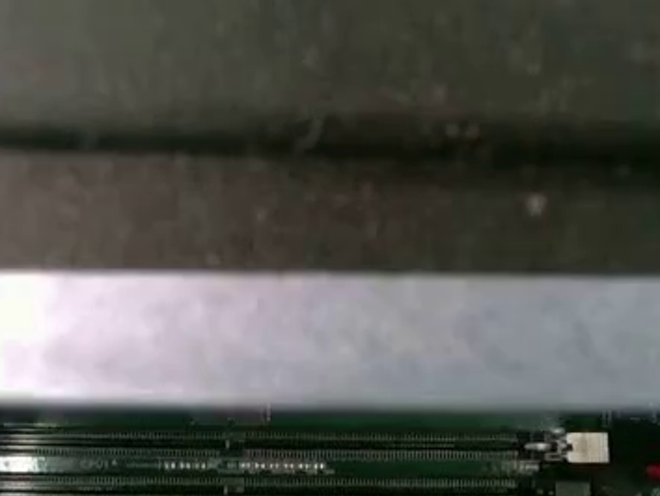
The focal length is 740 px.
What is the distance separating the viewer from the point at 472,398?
2.8 cm

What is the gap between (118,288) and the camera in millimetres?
29

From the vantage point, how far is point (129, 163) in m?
0.030

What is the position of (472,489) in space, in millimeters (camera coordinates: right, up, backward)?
(33, -56, -167)

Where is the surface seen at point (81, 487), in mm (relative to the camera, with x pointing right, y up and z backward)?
(-57, -55, -167)

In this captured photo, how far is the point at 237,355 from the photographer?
0.028 metres

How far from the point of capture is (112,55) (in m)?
0.029

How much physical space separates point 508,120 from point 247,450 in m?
0.152

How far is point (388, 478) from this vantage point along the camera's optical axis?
6.63 inches

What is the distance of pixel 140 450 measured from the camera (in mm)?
170

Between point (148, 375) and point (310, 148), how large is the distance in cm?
1.1

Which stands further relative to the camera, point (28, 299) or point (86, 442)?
point (86, 442)

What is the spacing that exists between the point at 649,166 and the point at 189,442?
0.155 metres

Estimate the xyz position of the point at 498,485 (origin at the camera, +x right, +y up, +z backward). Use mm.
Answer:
(39, -55, -168)

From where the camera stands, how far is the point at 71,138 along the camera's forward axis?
0.096 ft

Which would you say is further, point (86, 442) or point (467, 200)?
point (86, 442)

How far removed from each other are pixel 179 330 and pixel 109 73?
1.0 centimetres

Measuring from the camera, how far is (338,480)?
16.8 centimetres

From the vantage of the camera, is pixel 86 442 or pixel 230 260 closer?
pixel 230 260
